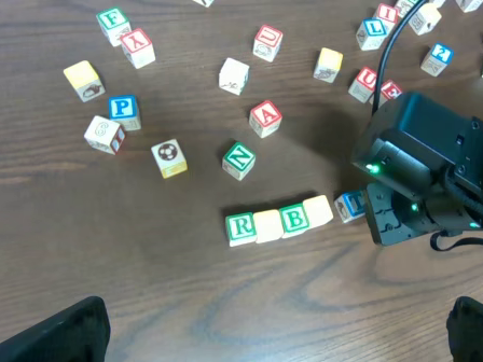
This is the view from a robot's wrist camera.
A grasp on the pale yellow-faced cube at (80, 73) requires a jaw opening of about 0.031 m.
